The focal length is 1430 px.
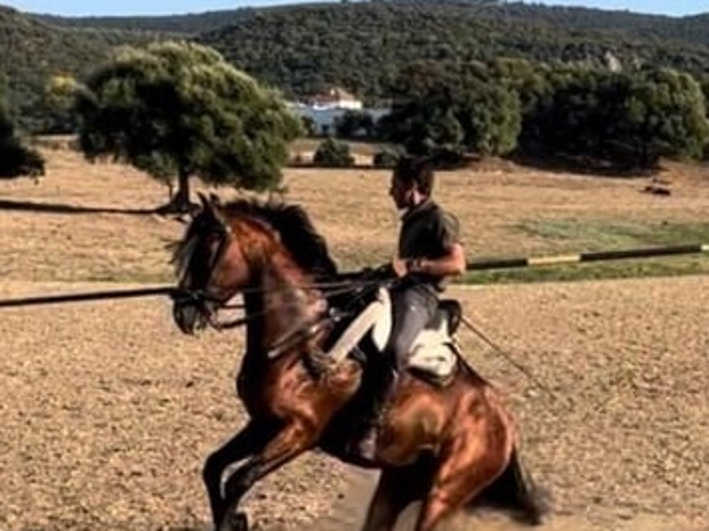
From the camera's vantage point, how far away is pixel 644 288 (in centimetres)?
2325

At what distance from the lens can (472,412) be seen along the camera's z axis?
727 cm

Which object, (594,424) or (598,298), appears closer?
(594,424)

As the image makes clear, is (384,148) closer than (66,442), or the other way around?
(66,442)

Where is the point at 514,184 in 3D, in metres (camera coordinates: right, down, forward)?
(5.46, -2.76, 48.90)

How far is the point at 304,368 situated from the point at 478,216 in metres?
31.1

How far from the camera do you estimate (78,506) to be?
928 centimetres

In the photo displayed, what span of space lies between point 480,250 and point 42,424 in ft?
67.7

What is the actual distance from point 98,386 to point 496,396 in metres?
7.10

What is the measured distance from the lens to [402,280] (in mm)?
6968

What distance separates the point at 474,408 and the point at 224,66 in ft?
101

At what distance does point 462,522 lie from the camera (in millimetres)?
8018

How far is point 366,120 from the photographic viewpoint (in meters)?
67.3

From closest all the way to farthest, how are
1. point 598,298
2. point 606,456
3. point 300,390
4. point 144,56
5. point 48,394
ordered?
1. point 300,390
2. point 606,456
3. point 48,394
4. point 598,298
5. point 144,56

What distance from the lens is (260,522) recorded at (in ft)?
29.3

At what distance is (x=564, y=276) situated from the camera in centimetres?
2595

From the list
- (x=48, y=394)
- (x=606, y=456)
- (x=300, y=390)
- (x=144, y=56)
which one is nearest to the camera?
(x=300, y=390)

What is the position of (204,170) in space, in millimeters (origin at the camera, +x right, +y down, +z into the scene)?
(-3694, -2341, 35580)

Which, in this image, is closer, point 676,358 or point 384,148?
point 676,358

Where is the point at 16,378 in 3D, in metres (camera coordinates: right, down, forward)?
(-3.34, 1.12, 14.31)

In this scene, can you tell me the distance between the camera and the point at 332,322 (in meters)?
7.09

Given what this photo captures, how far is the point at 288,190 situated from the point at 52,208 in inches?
289

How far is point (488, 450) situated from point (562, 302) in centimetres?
1417
